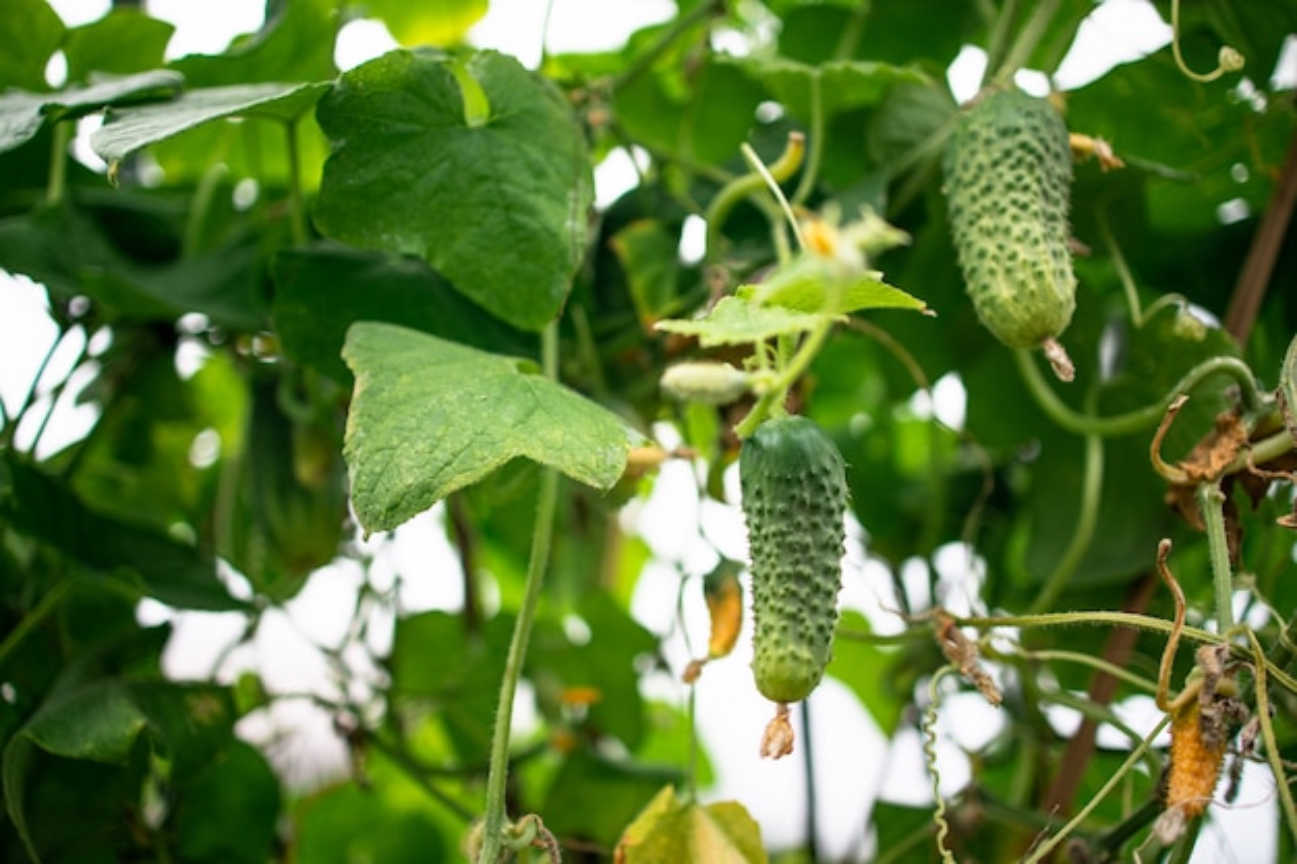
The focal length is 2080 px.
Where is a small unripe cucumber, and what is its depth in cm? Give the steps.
Position in the image: (792, 552)
Edges: (792, 701), (794, 417)
Size in the image = sqrt((794 - 792)^2 + (701 - 417)^2) = 284 px
Real size ≈ 8.4 cm
Depth = focal length * real size / size in the image = 2080 * 8.4 / 284 = 61.5 cm
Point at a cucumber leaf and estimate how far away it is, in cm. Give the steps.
Position in the image: (460, 423)
Edges: (349, 415), (639, 436)
Size in the image = sqrt((639 - 349)^2 + (436 - 415)^2) = 291 px
Real size ≈ 8.6 cm
Depth = focal length * real size / size in the image = 2080 * 8.6 / 291 = 61.5 cm
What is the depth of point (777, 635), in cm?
59.7
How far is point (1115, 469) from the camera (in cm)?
85.3
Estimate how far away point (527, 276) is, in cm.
72.2
